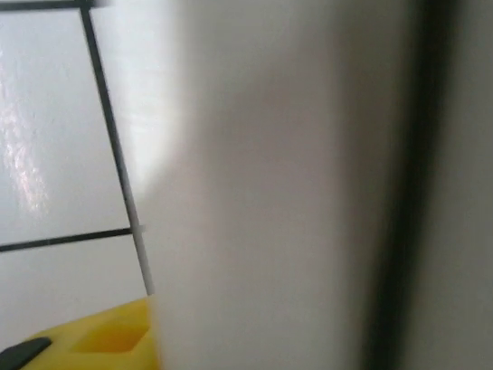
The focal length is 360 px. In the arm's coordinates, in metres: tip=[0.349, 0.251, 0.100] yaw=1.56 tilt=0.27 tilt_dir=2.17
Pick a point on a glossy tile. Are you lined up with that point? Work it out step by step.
Glossy tile: pixel (59, 182)
Where the gripper would land: (255, 186)
Gap right in the picture: about -0.087 m
Gap up in the picture: about 0.010 m
Picture right, in the arm's axes = (cos(yaw), sin(yaw)) = (cos(1.56), sin(1.56)) = (0.011, 1.000)
Picture up, in the arm's axes = (-sin(yaw), cos(yaw)) = (-1.000, 0.011)
Move = gap right * picture right + gap up * picture up = -0.087 * (0.011, 1.000) + 0.010 * (-1.000, 0.011) = (-0.011, -0.087) m
Target = tip + move = (0.349, 0.251) + (-0.011, -0.087) = (0.338, 0.164) m
Distance to move = sqrt((-0.011)^2 + (-0.087)^2) = 0.088 m
Lined up (within 0.02 m)? 0.088 >= 0.02, so no
